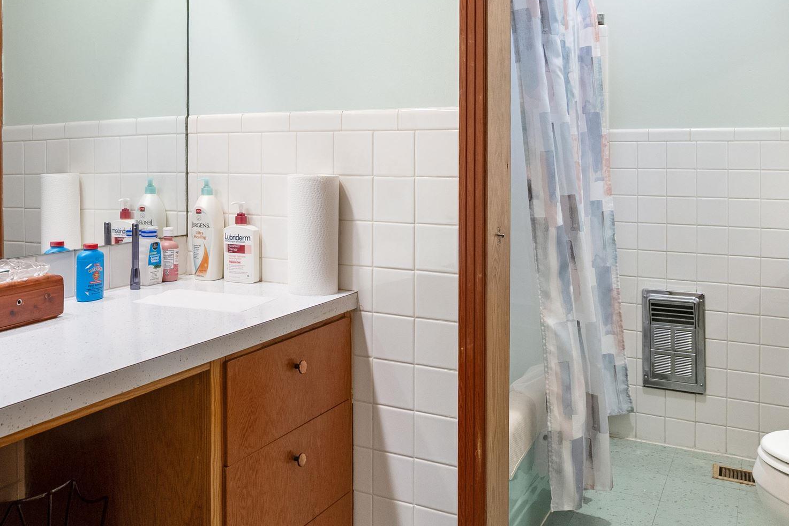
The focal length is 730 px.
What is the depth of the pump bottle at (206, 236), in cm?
200.7
